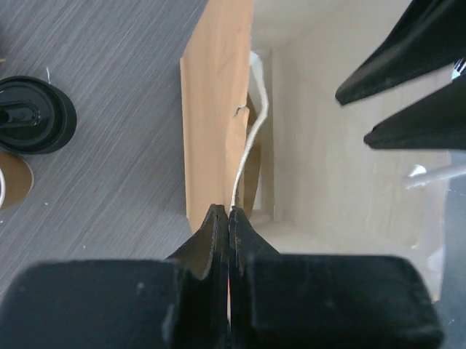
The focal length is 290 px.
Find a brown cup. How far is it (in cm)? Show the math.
Pixel: (17, 177)
Edges: (16, 157), (16, 203)
Size in pixels = 203 − 157 = 46 px
True size ≈ 5.3 cm
Depth = focal length × true size / size in pixels = 290 × 5.3 / 46 = 33.4 cm
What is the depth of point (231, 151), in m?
0.130
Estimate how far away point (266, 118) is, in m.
0.371
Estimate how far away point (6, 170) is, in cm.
28.5
